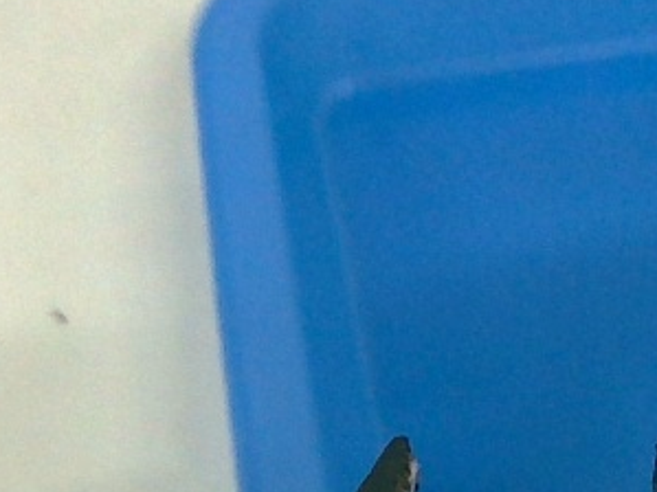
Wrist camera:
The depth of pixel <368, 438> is 6.5 inches.
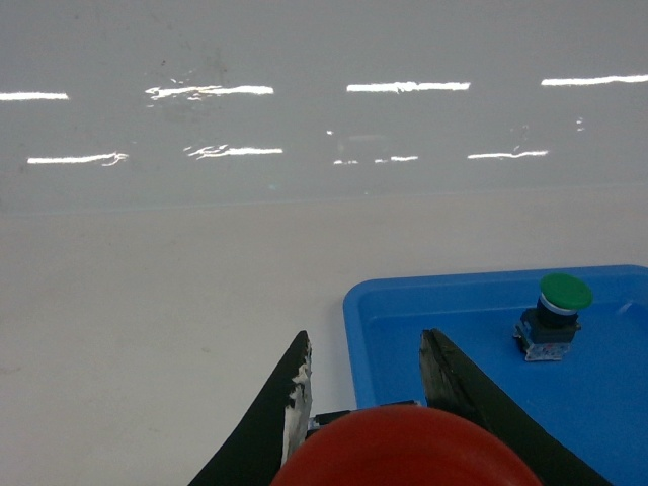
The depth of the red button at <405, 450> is 2.4 inches.
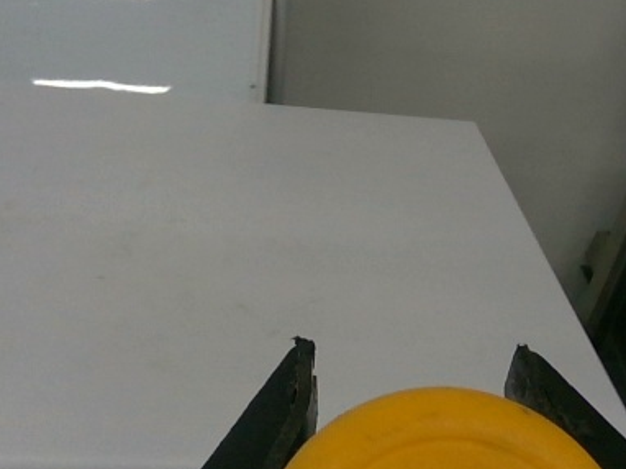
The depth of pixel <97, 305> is 17.9 inches.
